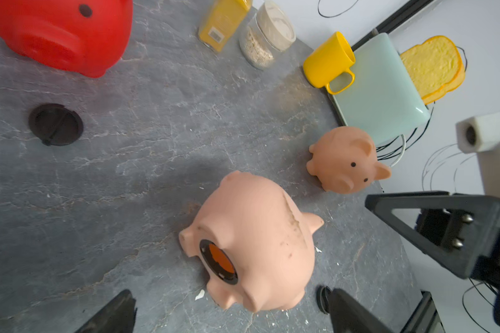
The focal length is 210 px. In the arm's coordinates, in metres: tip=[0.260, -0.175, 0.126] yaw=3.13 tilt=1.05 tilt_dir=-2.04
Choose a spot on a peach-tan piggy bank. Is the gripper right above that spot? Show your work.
Peach-tan piggy bank: pixel (248, 234)
Where the gripper would land: (146, 285)
Gap right in the picture ≈ 0.042 m
Gap up in the picture ≈ 0.032 m
Picture right, in the arm's axes = (cos(yaw), sin(yaw)) = (cos(3.13), sin(3.13)) = (-1.000, 0.012)
Picture up, in the arm's axes = (-sin(yaw), cos(yaw)) = (-0.012, -1.000)
Move = gap right * picture right + gap up * picture up = 0.042 * (-1.000, 0.012) + 0.032 * (-0.012, -1.000) = (-0.042, -0.031) m
Target = tip + move = (0.260, -0.175) + (-0.042, -0.031) = (0.218, -0.206) m
Length of the move = sqrt((-0.042)^2 + (-0.031)^2) = 0.052 m
Lined up (within 0.02 m)? 0.052 >= 0.02, so no
